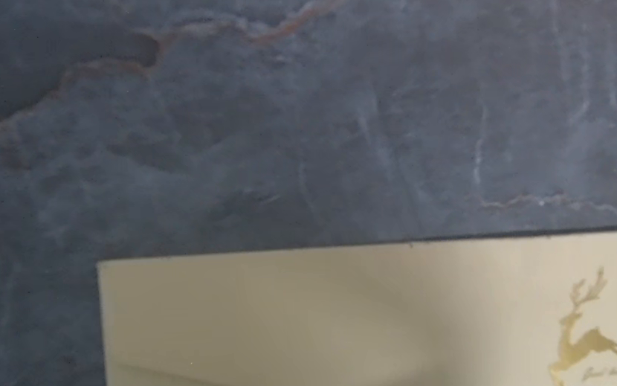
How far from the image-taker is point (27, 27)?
82 mm

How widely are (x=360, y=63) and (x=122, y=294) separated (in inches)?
2.32

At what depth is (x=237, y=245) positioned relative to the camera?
0.095 metres

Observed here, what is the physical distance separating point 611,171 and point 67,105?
0.117 meters

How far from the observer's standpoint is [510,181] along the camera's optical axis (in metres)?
0.109

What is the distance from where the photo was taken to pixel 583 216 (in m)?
0.116

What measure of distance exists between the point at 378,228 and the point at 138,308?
0.158 ft

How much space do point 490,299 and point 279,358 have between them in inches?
1.99

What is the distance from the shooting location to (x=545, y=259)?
11.5 centimetres

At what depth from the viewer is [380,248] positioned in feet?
0.339

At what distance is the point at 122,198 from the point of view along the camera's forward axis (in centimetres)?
8.9

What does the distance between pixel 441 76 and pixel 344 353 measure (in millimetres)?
58

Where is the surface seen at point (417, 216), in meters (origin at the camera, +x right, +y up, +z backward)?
(0.023, -0.005, -0.104)

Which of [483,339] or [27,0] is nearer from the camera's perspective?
[27,0]

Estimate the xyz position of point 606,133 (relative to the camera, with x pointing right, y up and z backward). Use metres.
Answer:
(0.071, 0.013, -0.114)

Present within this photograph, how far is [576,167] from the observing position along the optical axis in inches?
4.45

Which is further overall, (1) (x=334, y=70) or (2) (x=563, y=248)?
(2) (x=563, y=248)

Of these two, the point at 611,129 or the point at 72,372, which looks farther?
the point at 611,129

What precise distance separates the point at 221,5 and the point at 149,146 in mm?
26

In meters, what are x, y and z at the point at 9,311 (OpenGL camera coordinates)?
(-0.050, -0.019, -0.087)

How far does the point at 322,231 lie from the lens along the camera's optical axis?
3.91 inches
